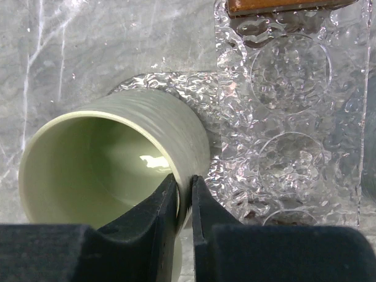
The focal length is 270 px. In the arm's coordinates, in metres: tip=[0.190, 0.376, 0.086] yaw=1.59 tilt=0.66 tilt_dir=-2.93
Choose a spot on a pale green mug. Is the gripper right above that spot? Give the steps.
Pale green mug: at (108, 160)
Spot straight below the gripper: (194, 163)
Gap right in the picture ~ -0.064 m
Gap up in the picture ~ -0.002 m
Picture right, in the arm's axes = (cos(yaw), sin(yaw)) = (cos(1.59), sin(1.59)) = (-0.019, 1.000)
Picture up, in the arm's axes = (-sin(yaw), cos(yaw)) = (-1.000, -0.019)
Move = gap right * picture right + gap up * picture up = -0.064 * (-0.019, 1.000) + (-0.002) * (-1.000, -0.019) = (0.003, -0.064) m
New position = tip + move = (0.190, 0.376) + (0.003, -0.064) = (0.193, 0.312) m
Length of the move = sqrt(0.003**2 + (-0.064)**2) = 0.064 m
Lined up (within 0.02 m)? 0.064 >= 0.02, so no
